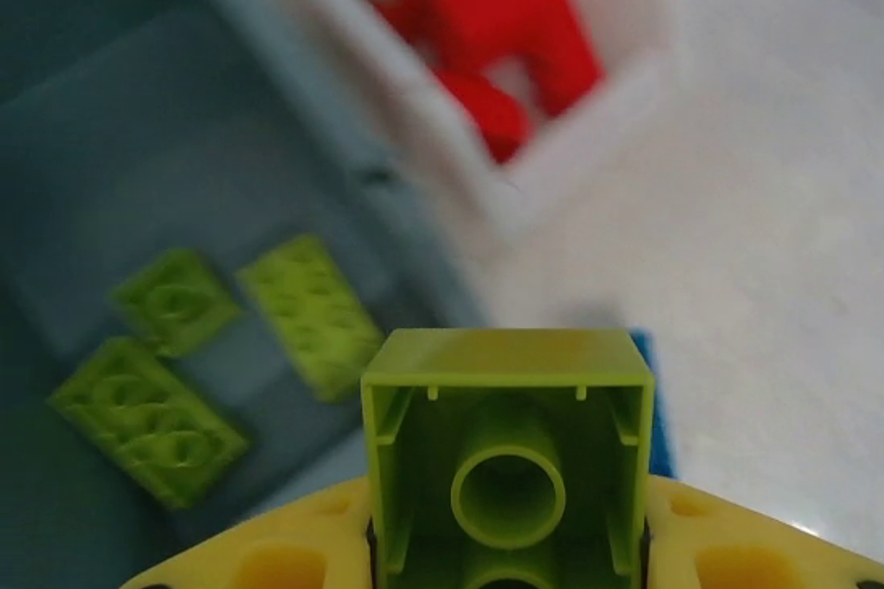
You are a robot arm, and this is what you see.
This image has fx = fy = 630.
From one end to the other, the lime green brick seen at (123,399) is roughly 6.7 cm.
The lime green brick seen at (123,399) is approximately 3.6 cm in width.
